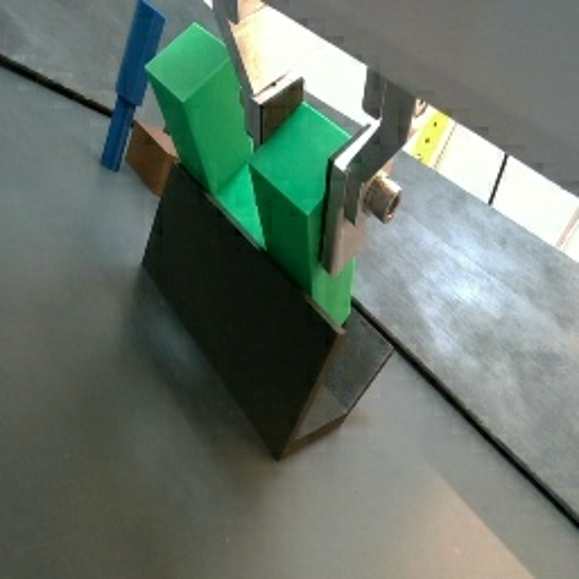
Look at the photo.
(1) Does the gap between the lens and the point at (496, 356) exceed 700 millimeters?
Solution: no
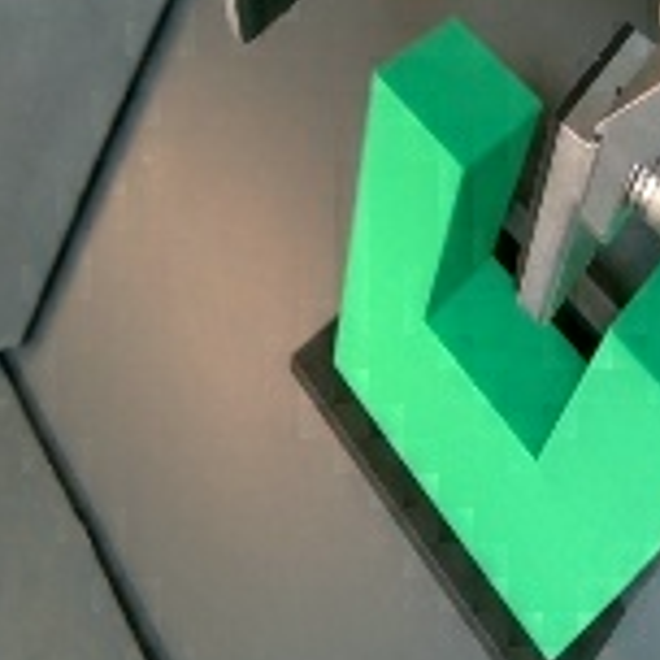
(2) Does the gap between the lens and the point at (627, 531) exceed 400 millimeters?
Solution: no
